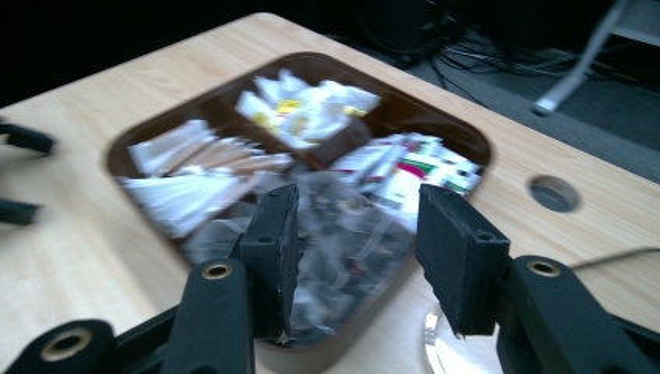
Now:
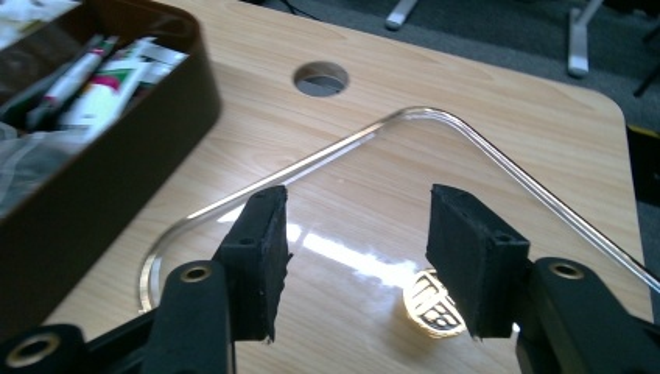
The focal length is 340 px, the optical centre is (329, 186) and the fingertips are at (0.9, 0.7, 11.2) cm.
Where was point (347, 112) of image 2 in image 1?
[586, 235]
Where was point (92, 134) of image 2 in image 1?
[405, 211]
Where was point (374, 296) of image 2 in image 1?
out of view
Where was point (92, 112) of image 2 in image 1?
[402, 193]
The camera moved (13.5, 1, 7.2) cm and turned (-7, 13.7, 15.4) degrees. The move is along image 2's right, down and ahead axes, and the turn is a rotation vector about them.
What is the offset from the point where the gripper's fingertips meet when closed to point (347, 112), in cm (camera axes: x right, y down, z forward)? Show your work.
Match in image 1: (586, 235)
Lens distortion: small
Corrected for the turn = (586, 235) rotated by (7, -13.7, -15.4) degrees = (475, 139)
Disparity in x = 475 − 347 = 128 px
Pixels from centre = 475 − 329 = 146 px
Depth = (focal length × move right − pixels from centre × move ahead) / disparity = (340 × 13.5 − 146 × 7.2) / 128 = (4590 − 1051.2) / 128 = 3538.8 / 128 = 27.6 cm
Right of the camera = (x − centre x) × depth / focal length = (347 − 329) × 27.6 / 340 = 1.5 cm
Down from the camera = (y − centre y) × depth / focal length = (112 − 186) × 27.6 / 340 = -6.0 cm
From the fingertips = (right, down, depth) − fingertips = (1.5, -6.0, 27.6) − (0.9, 0.7, 11.2) = (0.6, -6.7, 16.4) cm
If I closed now, would that point be between the fingertips? no
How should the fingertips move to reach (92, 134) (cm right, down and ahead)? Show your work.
Match in image 1: (405, 211)
Lens distortion: small
Corrected for the turn = (405, 211) rotated by (7, -13.7, -15.4) degrees = (322, 160)
Disparity in x = 322 − 92 = 230 px
Pixels from centre = 322 − 329 = -7 px
Depth = (focal length × move right − pixels from centre × move ahead) / disparity = (340 × 13.5 − (-7) × 7.2) / 230 = (4590 − (-50.4)) / 230 = 4640.4 / 230 = 20.2 cm
Right of the camera = (x − centre x) × depth / focal length = (92 − 329) × 20.2 / 340 = -14.1 cm
Down from the camera = (y − centre y) × depth / focal length = (134 − 186) × 20.2 / 340 = -3.1 cm
From the fingertips = (right, down, depth) − fingertips = (-14.1, -3.1, 20.2) − (0.9, 0.7, 11.2) = (-15.0, -3.8, 9.0) cm
If I closed now, would that point be between the fingertips? no
